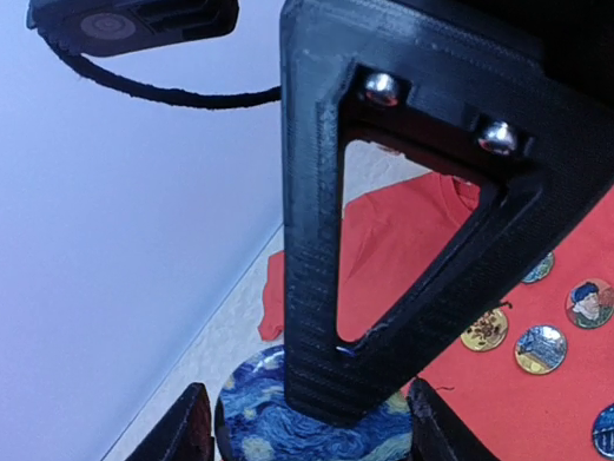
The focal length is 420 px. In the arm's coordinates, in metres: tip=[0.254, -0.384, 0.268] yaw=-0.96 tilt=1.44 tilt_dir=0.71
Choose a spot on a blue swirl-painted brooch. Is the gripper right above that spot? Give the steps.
Blue swirl-painted brooch: pixel (266, 429)
Where the gripper would land: (306, 400)
Offset right in the image ~ -0.002 m
Offset up in the image ~ -0.011 m
Image right, in the arm's axes = (cos(yaw), sin(yaw)) = (cos(-0.96), sin(-0.96)) = (0.574, -0.819)
Image up, in the arm's axes = (-sin(yaw), cos(yaw)) = (0.819, 0.574)
Move = offset right * image right + offset up * image up = -0.002 * (0.574, -0.819) + (-0.011) * (0.819, 0.574) = (-0.010, -0.005) m
Target = tip + move = (0.254, -0.384) + (-0.010, -0.005) = (0.244, -0.389) m
Distance to move = sqrt((-0.010)**2 + (-0.005)**2) = 0.011 m
Lined up (within 0.02 m)? 0.011 < 0.02, so yes
